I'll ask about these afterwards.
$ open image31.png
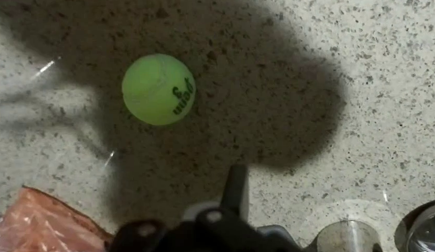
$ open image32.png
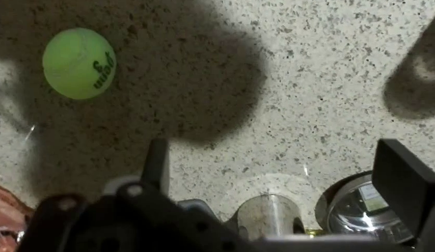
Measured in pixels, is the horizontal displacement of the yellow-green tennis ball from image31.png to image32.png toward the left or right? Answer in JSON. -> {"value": "left"}
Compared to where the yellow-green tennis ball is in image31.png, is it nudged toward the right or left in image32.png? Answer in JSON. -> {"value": "left"}
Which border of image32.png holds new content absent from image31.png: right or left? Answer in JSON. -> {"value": "right"}
